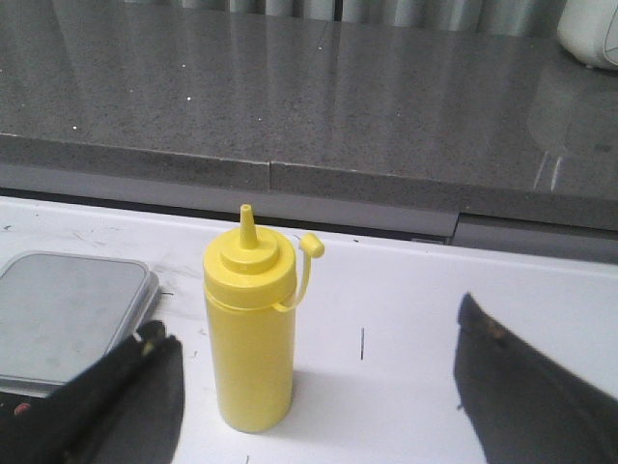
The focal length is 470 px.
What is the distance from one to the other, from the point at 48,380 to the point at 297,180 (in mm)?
309

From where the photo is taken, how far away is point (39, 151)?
22.36 inches

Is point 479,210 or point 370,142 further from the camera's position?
point 370,142

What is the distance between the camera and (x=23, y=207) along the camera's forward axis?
0.606 meters

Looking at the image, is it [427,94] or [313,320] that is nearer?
[313,320]

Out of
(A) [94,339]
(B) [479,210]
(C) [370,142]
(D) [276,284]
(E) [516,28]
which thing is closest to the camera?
(D) [276,284]

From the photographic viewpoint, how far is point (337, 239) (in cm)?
58.2

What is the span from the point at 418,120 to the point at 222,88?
0.947 feet

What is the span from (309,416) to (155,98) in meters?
0.477

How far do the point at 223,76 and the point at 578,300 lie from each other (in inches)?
22.51

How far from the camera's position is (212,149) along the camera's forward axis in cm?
55.7

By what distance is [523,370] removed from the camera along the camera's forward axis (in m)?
0.084

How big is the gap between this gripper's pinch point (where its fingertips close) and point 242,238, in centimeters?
18.6

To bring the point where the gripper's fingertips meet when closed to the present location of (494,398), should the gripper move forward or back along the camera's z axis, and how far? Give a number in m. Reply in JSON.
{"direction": "back", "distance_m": 0.023}

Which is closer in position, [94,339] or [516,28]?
[94,339]

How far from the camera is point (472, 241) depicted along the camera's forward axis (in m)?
0.581

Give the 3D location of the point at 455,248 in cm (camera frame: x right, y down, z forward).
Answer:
(18.1, 3.4, 57.6)

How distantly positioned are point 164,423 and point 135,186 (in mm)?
525

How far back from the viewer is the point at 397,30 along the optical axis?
1.007 metres

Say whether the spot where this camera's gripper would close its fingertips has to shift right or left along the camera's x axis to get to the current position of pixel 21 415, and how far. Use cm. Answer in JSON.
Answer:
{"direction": "left", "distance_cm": 4.7}

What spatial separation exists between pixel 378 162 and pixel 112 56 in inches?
20.09

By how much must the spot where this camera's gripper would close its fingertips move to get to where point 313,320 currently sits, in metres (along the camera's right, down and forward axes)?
(0.005, 0.068, 0.361)

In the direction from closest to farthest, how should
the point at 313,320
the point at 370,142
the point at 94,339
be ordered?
the point at 94,339 < the point at 313,320 < the point at 370,142

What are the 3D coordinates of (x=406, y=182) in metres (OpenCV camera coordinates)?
(0.111, -0.043, 0.528)

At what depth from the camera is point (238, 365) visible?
32.8 centimetres

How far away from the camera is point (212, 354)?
13.45 inches

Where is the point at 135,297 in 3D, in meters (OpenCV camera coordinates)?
(-0.158, 0.071, 0.444)
